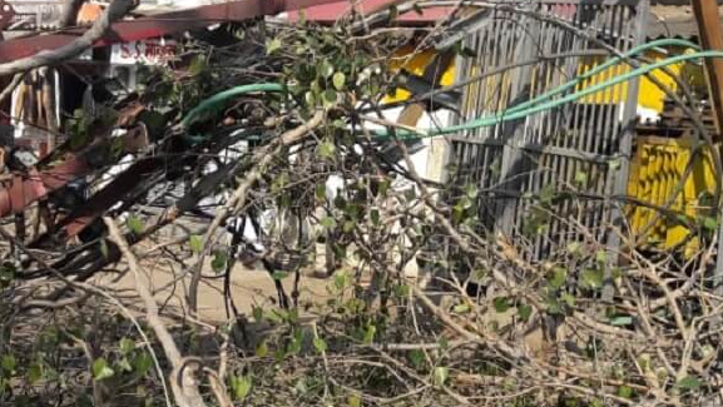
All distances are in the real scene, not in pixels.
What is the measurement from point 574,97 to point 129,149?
6.75 feet

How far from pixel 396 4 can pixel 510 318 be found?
154 cm

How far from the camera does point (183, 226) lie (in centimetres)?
585

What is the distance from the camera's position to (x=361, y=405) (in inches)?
214

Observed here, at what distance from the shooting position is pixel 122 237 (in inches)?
209

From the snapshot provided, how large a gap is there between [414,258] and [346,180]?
599 millimetres

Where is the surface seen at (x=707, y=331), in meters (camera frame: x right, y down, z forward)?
(1.45, 0.53, 5.29)

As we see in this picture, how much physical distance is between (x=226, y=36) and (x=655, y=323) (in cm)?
236

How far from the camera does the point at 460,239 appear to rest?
5.44 metres

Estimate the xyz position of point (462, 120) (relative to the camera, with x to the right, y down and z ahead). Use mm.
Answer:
(573, -468, 7071)

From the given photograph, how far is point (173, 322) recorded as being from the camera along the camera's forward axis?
19.4 feet

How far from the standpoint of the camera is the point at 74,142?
5538 millimetres

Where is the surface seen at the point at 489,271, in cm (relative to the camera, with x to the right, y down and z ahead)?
(56, 29, 547)

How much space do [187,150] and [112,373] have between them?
126 cm

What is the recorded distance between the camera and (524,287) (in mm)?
5390

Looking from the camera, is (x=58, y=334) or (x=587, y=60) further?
(x=587, y=60)

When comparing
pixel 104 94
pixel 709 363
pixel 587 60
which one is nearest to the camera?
pixel 709 363

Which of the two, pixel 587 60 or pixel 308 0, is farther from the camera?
pixel 587 60

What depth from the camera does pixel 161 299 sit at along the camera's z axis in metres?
6.06

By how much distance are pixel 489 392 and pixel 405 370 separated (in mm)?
356

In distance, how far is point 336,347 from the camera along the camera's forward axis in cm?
583

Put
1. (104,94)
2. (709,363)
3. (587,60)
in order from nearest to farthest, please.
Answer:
(709,363) → (104,94) → (587,60)

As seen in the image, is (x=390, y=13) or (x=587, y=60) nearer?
(x=390, y=13)
